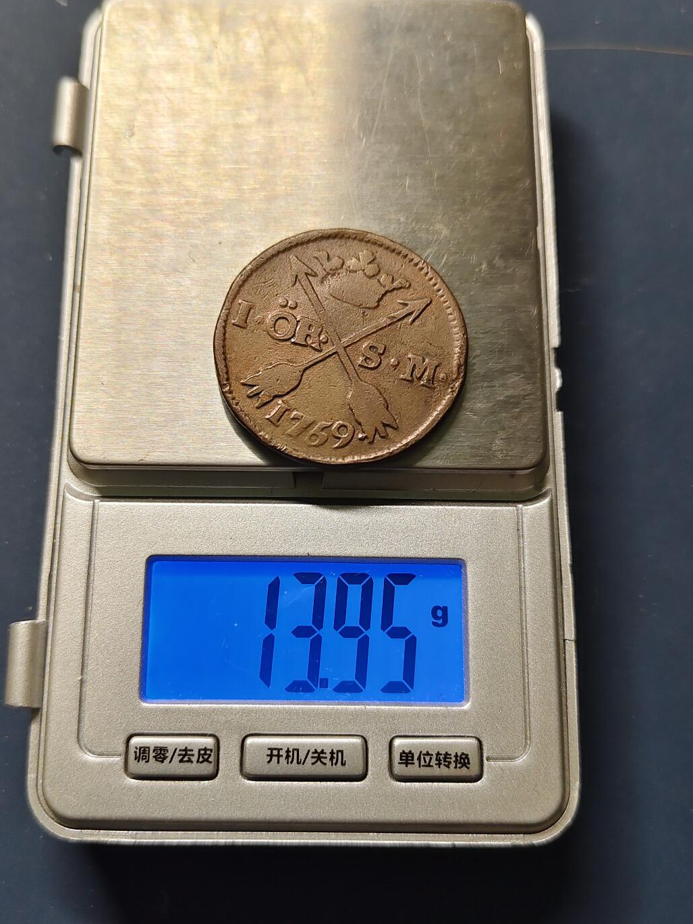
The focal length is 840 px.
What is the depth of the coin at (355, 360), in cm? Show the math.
Edge pixels: (213, 346), (467, 346)
Physical size ~ 3.1 cm
Apparent size = 467 - 213 = 254 px
Depth = focal length * physical size / apparent size = 840 * 3.1 / 254 = 10.3 cm
